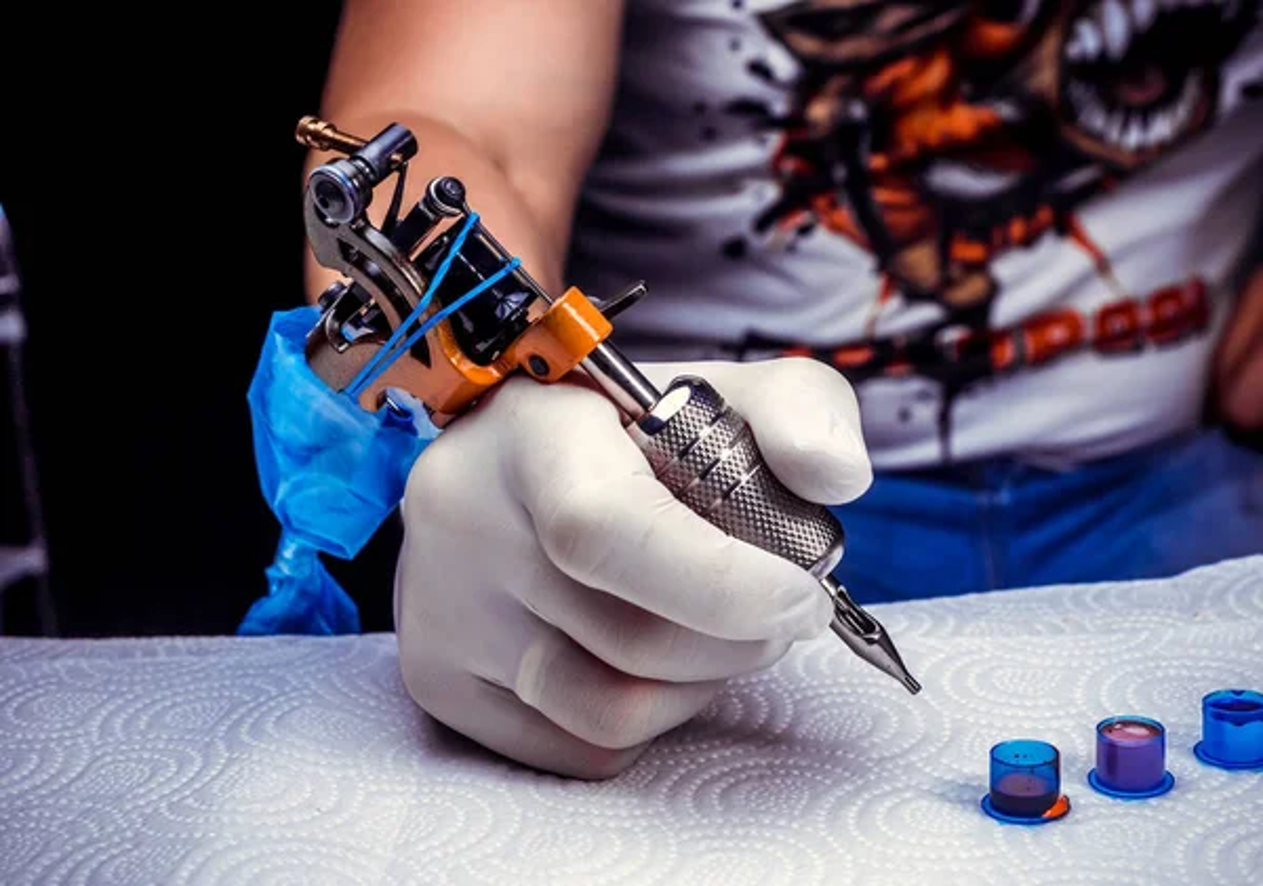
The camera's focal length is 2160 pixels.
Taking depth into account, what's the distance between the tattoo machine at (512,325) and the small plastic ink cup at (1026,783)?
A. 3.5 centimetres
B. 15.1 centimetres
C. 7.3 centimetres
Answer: B
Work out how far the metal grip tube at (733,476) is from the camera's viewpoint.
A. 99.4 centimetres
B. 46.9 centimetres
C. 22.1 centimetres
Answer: B
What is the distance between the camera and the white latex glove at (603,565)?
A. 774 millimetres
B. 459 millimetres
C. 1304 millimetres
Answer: B
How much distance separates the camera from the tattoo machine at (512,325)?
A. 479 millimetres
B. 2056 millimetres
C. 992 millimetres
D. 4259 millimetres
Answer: A
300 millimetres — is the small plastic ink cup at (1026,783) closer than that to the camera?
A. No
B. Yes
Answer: A
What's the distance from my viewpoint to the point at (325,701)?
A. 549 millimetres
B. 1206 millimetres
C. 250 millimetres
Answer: A
